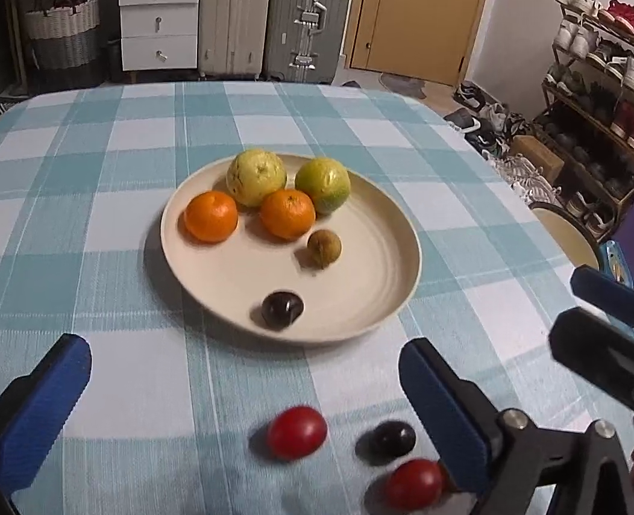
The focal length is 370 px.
depth reading for pixel <98, 29> (centimetres) = 124.3
farther object (pixel <558, 196> | pixel <142, 505>) = pixel <558, 196>
pixel <374, 37> distance to camera (centimetres) = 198.8
pixel <328, 279> distance from lens (centimetres) = 27.9
closer to camera (pixel <390, 227> vs pixel <234, 109>) = pixel <390, 227>
straight-line distance pixel <390, 227> to pixel <142, 505> (centimetres) = 27.6
range pixel <328, 279> to pixel <234, 109> (centimetres) = 29.1
